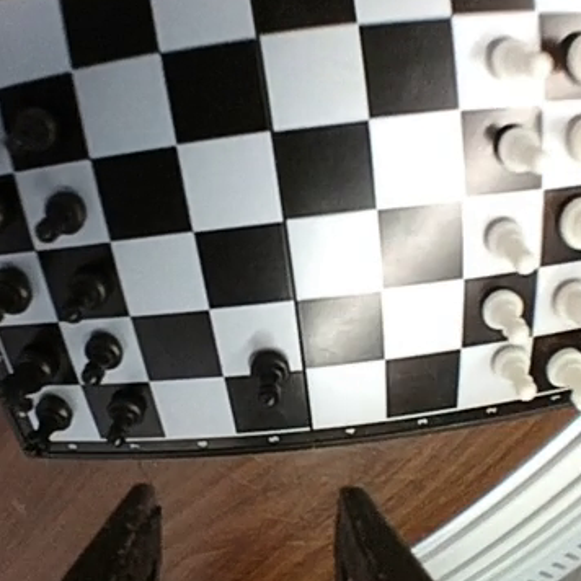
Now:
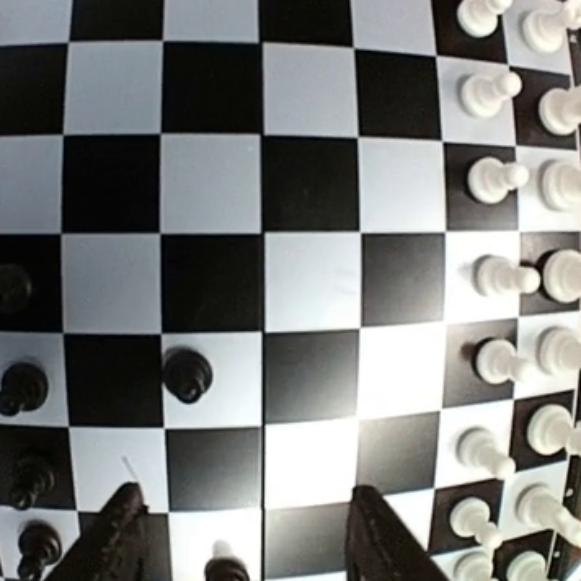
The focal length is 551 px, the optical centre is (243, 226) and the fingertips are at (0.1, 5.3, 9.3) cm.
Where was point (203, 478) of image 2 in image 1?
[235, 275]
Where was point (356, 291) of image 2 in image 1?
[360, 83]
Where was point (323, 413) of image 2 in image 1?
[341, 206]
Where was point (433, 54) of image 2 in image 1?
out of view
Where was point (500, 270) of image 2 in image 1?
[513, 53]
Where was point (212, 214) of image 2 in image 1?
[206, 27]
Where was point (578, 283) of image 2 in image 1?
out of view
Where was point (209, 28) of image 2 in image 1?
out of view
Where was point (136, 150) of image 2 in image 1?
out of view
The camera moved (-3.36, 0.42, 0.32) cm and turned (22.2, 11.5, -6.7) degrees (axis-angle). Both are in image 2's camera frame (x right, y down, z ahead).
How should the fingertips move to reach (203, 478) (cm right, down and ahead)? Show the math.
Same point in image 1: (235, 275)
Lens distortion: significant, but it mostly cancels in the depth
Corrected for the turn = (235, 275) rotated by (-22.2, -11.5, 6.7) degrees = (93, 506)
Disparity in x = 93 - 203 = -110 px
Pixels from centre = 93 - 243 = -150 px
Depth = (focal length * move right - pixels from centre * move ahead) / disparity = (551 * (-3.36) - (-150) * 0.32) / (-110) = (-1851.36 - (-48)) / (-110) = -1803.36 / (-110) = 16.4 cm
Right of the camera: about -1.3 cm
Down from the camera: about 8.1 cm
From the fingertips = (right, down, depth) - fingertips = (-1.3, 8.1, 16.4) - (0.1, 5.3, 9.3) = (-1.4, 2.8, 7.1) cm
Is that point where the fingertips would close? no
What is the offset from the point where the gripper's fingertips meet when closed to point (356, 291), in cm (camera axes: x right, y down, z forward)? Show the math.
Same point in image 1: (360, 83)
Lens distortion: small
Corrected for the turn = (360, 83) rotated by (-22.2, -11.5, 6.7) degrees = (248, 309)
Disparity in x = 248 - 356 = -108 px
Pixels from centre = 248 - 243 = 5 px
Depth = (focal length * move right - pixels from centre * move ahead) / disparity = (551 * (-3.36) - 5 * 0.32) / (-108) = (-1851.36 - 1.6) / (-108) = -1852.96 / (-108) = 17.2 cm
Right of the camera = (x - centre x) * depth / focal length = (356 - 243) * 17.2 / 551 = 3.5 cm
Down from the camera = (y - centre y) * depth / focal length = (291 - 226) * 17.2 / 551 = 2.0 cm
From the fingertips = (right, down, depth) - fingertips = (3.5, 2.0, 17.2) - (0.1, 5.3, 9.3) = (3.4, -3.3, 7.9) cm
Is that point where the fingertips would close? no
